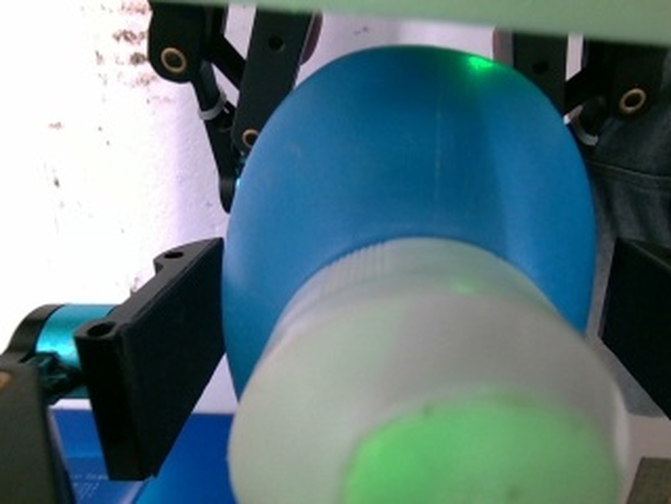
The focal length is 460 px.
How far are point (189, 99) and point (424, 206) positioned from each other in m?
0.222

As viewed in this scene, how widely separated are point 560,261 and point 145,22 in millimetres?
250

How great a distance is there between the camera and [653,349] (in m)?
0.083

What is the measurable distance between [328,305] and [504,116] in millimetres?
43

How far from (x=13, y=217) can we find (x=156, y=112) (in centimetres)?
10.7

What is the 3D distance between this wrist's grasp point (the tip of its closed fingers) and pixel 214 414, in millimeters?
252

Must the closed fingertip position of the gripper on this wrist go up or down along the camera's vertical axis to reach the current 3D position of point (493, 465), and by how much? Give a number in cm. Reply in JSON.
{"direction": "down", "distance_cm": 1.9}

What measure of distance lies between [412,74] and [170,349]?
6.2 cm

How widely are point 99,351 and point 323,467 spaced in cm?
4.2

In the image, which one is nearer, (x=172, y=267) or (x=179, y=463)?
(x=172, y=267)

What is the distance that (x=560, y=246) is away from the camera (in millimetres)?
70

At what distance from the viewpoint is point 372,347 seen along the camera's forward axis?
0.156 feet

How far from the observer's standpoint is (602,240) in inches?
14.12

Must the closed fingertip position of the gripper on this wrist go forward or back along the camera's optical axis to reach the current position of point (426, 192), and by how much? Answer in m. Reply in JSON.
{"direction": "back", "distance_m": 0.043}

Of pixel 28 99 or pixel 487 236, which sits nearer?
pixel 487 236

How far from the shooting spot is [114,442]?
0.075m

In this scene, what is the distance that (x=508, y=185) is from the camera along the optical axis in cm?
6.8

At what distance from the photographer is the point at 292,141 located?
7.4 centimetres

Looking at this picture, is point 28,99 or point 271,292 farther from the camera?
point 28,99

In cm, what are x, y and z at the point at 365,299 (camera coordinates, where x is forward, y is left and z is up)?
(5.1, -0.4, -0.5)

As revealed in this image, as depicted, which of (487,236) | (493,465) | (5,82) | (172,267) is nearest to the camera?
(493,465)

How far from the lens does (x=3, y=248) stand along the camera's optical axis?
0.285 m

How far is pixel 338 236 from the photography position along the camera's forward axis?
0.068 m

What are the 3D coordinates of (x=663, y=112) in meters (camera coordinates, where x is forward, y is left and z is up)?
(0.306, -0.237, 0.101)

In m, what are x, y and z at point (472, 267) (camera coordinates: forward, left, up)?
(0.056, -0.017, -0.002)

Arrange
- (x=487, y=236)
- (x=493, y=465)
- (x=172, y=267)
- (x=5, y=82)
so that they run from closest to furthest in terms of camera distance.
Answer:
(x=493, y=465)
(x=487, y=236)
(x=172, y=267)
(x=5, y=82)

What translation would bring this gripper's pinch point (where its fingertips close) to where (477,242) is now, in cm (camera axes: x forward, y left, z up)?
(-4.5, -0.1, 0.3)
